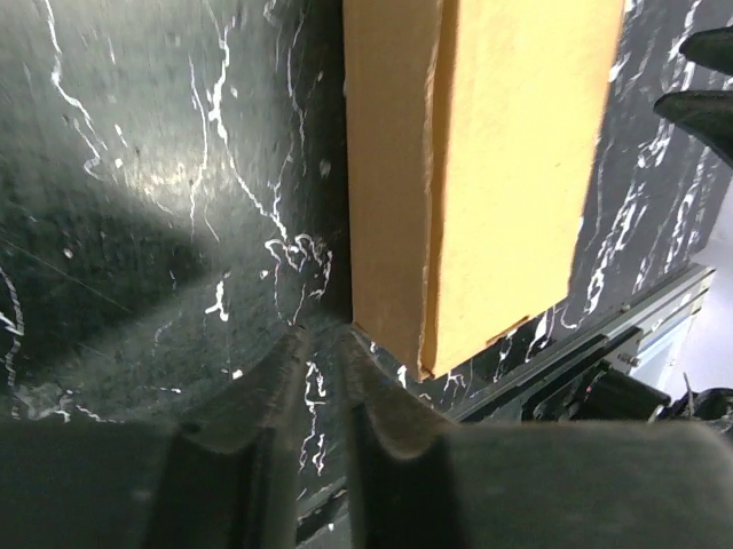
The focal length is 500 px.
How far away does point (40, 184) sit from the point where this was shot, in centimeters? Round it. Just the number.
12

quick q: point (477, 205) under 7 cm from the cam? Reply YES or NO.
NO

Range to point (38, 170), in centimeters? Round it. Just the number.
12

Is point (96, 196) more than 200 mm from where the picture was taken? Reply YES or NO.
NO

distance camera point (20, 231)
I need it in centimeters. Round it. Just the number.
12

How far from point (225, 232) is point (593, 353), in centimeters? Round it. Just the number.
40

